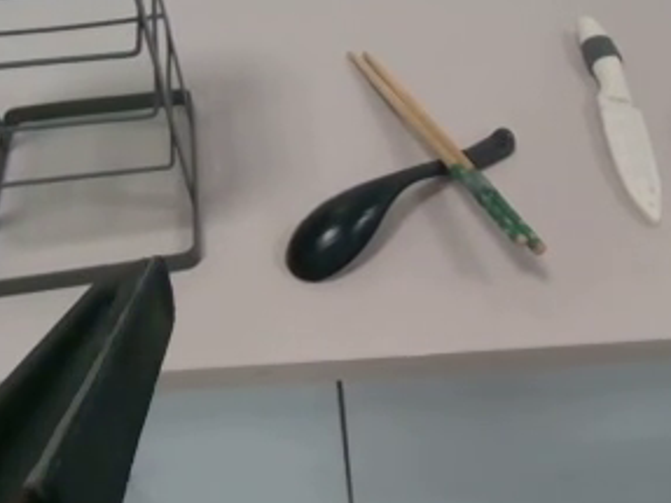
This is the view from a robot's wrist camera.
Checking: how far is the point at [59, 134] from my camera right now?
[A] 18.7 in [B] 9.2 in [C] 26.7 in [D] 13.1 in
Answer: A
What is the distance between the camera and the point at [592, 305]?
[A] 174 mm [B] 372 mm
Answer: B
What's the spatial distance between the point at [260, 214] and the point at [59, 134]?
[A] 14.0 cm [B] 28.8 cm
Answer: A
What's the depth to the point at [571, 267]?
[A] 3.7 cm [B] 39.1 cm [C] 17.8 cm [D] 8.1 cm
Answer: B
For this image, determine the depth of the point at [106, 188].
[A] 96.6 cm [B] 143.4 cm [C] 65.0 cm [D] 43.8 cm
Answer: D
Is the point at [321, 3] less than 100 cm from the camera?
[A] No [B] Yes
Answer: B
